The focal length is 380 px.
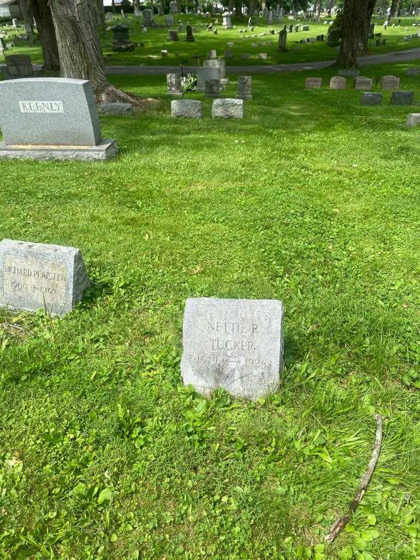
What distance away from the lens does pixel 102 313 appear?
3896 mm

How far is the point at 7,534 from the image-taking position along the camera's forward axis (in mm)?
2256

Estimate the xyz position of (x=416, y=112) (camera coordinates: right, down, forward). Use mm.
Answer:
(6364, -5167, 11828)

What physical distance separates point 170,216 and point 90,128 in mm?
3342

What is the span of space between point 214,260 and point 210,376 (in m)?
2.04

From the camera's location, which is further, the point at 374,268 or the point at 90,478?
the point at 374,268

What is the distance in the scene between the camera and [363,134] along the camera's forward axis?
968cm

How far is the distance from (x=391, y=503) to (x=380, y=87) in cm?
1732

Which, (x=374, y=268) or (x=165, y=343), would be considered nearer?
(x=165, y=343)

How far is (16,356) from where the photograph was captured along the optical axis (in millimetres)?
3367

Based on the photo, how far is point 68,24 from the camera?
939 cm

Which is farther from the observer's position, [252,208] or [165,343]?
[252,208]

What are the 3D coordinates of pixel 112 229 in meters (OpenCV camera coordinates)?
(-1.40, -0.72, 5.50)

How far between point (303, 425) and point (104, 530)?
1.49m

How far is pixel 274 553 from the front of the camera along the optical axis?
7.19 feet

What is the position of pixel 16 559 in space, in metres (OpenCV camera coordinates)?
(-1.09, 1.57, 2.16)

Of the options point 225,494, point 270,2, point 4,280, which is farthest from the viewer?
point 270,2

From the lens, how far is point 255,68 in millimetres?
22219

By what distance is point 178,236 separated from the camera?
536 centimetres

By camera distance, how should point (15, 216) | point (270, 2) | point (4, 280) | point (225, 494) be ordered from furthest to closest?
point (270, 2), point (15, 216), point (4, 280), point (225, 494)

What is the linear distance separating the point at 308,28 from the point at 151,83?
33.5 meters

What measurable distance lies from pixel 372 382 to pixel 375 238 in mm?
2690

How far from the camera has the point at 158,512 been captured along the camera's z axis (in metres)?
2.40
